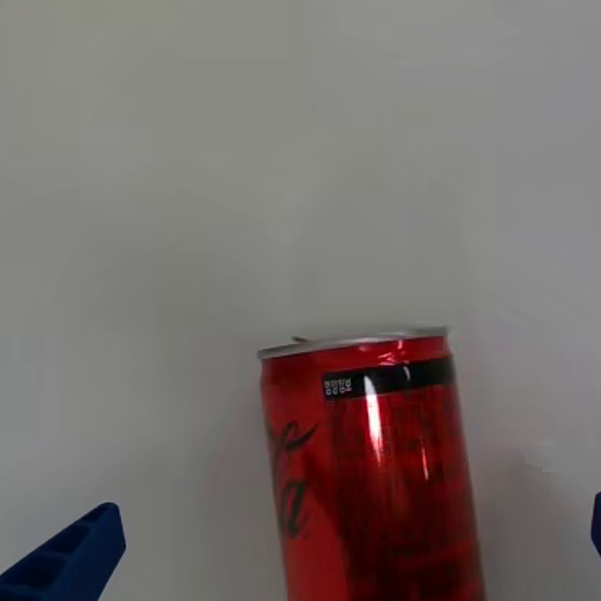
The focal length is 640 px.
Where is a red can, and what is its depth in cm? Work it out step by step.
Location: (380, 551)
Endpoints: (284, 562), (478, 537)
Span in the image = √((478 - 284)² + (562 - 537)²) = 196 px
Real span ≈ 4.9 cm
Depth = focal length · real span / span in the image = 640 · 4.9 / 196 = 16.0 cm
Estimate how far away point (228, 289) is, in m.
0.207
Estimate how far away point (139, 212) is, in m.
0.214
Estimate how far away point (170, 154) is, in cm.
21.2
